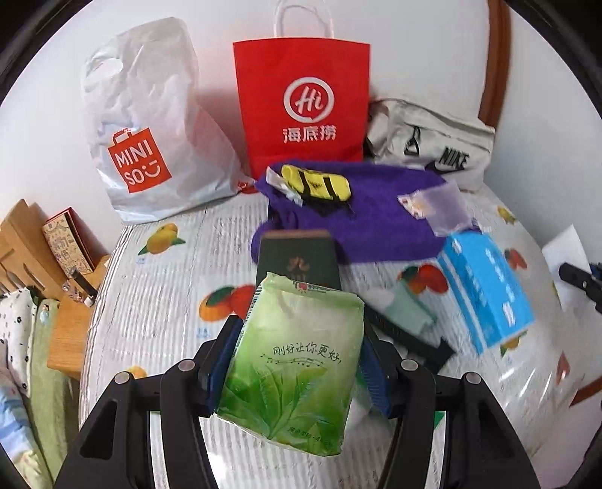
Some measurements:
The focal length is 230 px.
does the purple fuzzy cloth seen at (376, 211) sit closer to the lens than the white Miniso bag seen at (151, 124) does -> No
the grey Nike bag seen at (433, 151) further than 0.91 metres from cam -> No
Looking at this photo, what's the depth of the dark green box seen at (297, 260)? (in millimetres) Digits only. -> 220
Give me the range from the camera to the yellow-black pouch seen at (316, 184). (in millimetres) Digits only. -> 356
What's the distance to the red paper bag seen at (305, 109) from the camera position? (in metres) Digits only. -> 0.329
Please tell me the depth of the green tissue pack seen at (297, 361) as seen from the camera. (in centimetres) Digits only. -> 8.3
